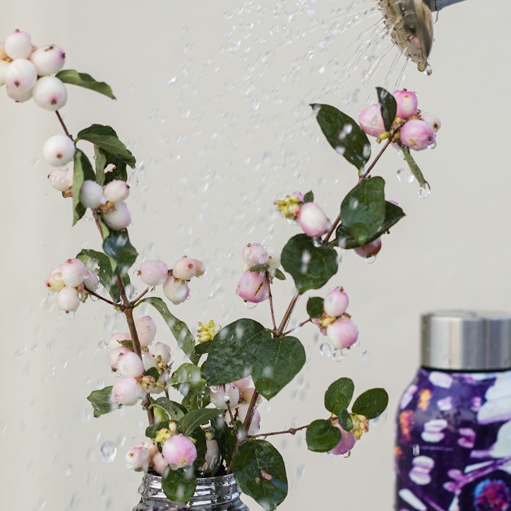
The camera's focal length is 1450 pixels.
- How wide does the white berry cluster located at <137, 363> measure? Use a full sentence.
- The white berry cluster located at <137, 363> is approximately 2.8 cm in width.
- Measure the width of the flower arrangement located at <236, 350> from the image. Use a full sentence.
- From the image, the width of the flower arrangement located at <236, 350> is estimated at 18.8 cm.
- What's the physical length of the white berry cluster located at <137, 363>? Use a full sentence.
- The physical length of the white berry cluster located at <137, 363> comes to roughly 4.2 cm.
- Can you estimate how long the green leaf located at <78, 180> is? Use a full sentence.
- A ruler laid along the green leaf located at <78, 180> would read about 3.1 cm.
